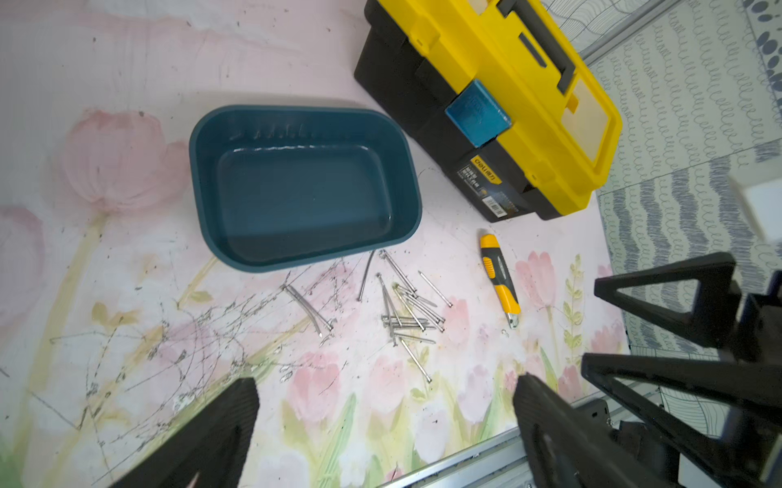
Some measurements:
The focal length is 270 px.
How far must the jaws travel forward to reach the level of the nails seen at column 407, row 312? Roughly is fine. approx. 24 cm
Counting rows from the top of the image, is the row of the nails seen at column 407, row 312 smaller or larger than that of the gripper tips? smaller
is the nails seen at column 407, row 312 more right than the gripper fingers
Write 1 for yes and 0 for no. 1
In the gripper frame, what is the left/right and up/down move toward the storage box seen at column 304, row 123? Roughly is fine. left: 10 cm, up: 5 cm
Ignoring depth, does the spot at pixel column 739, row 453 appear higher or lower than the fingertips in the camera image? lower
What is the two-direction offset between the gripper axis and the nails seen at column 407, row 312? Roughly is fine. right: 3 cm, down: 18 cm
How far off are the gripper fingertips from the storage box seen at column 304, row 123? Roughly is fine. approx. 31 cm
